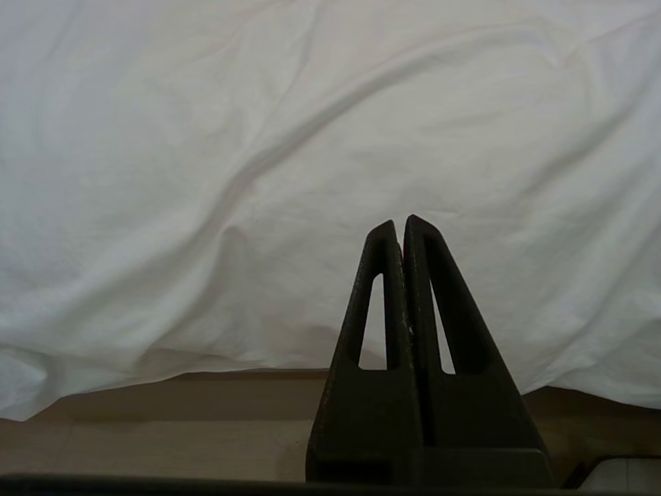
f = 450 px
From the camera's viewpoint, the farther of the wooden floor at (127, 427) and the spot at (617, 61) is the wooden floor at (127, 427).
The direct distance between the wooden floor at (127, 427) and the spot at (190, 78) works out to 67 cm.
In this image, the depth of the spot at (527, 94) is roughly 28 cm.
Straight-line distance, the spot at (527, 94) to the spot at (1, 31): 40 cm.
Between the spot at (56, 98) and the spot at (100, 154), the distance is 6 cm.
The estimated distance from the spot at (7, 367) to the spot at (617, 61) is 52 cm.
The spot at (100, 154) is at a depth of 32 cm.
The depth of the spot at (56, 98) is 33 cm.
